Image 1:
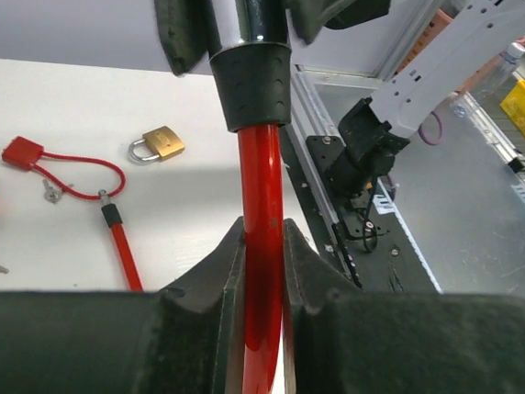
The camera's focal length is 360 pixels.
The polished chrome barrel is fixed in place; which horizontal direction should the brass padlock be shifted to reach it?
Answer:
right
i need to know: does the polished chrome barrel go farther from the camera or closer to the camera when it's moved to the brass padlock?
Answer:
farther
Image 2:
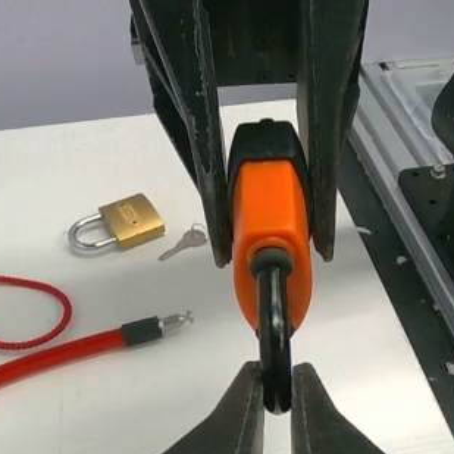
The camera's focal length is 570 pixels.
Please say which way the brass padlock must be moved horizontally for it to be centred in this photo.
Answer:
right
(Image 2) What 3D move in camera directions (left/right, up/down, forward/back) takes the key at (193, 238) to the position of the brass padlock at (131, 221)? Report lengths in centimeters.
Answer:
left by 4.8, up by 1.3, back by 1.0
